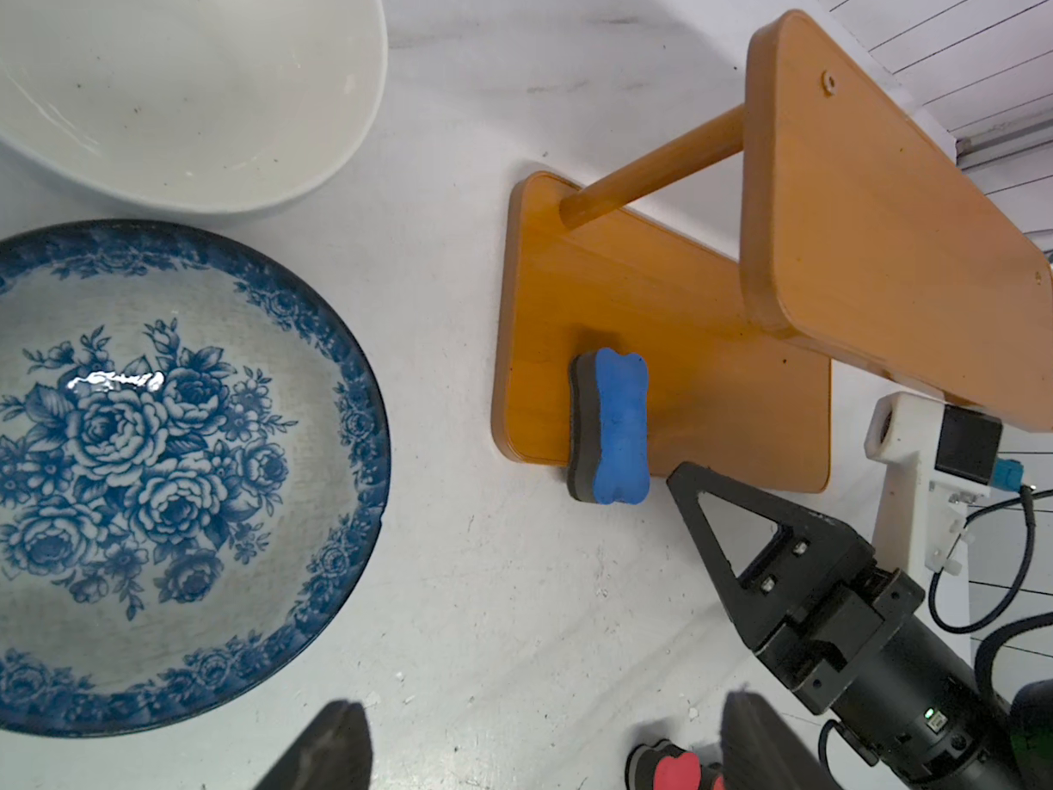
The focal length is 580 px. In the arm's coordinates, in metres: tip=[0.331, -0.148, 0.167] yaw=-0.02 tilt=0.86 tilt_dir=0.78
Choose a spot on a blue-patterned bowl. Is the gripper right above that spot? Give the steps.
Blue-patterned bowl: pixel (94, 481)
Spot straight below the gripper: (320, 603)
Offset right in the image ≈ -0.055 m
Offset up in the image ≈ 0.033 m
Image right, in the arm's axes = (cos(yaw), sin(yaw)) = (cos(-0.02), sin(-0.02)) = (1.000, -0.020)
Image up, in the arm's axes = (-sin(yaw), cos(yaw)) = (0.020, 1.000)
Move = offset right × image right + offset up × image up = -0.055 × (1.000, -0.020) + 0.033 × (0.020, 1.000) = (-0.054, 0.034) m
Goal = tip + move = (0.331, -0.148) + (-0.054, 0.034) = (0.277, -0.114) m
Length of the move = √((-0.054)² + 0.034²) = 0.064 m
Lined up (within 0.02 m)? 0.064 ≥ 0.02, so no
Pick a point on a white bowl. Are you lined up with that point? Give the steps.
White bowl: pixel (105, 34)
Spot straight below the gripper: (320, 603)
Offset right in the image ≈ -0.059 m
Offset up in the image ≈ 0.169 m
Image right, in the arm's axes = (cos(yaw), sin(yaw)) = (cos(-0.02), sin(-0.02)) = (1.000, -0.020)
Image up, in the arm's axes = (-sin(yaw), cos(yaw)) = (0.020, 1.000)
Move = offset right × image right + offset up × image up = -0.059 × (1.000, -0.020) + 0.169 × (0.020, 1.000) = (-0.056, 0.170) m
Goal = tip + move = (0.331, -0.148) + (-0.056, 0.170) = (0.275, 0.022) m
Length of the move = √((-0.056)² + 0.170²) = 0.179 m
Lined up (within 0.02 m)? 0.179 ≥ 0.02, so no
